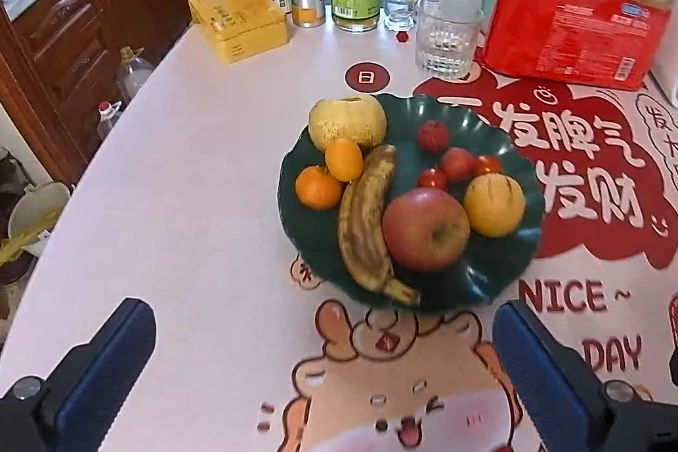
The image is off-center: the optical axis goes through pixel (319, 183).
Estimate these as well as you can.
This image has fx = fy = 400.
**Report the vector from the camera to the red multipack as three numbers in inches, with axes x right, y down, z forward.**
12.6, -9.0, 14.5

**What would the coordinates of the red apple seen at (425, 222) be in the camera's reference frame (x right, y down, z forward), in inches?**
3.0, 0.9, 11.1

